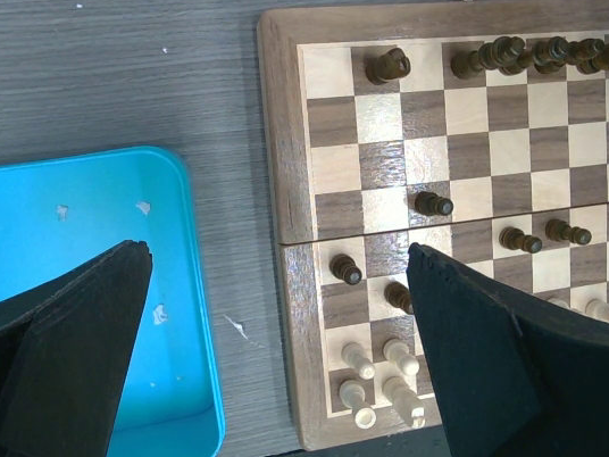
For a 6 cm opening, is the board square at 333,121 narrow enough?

yes

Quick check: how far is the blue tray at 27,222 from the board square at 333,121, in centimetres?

19.8 cm

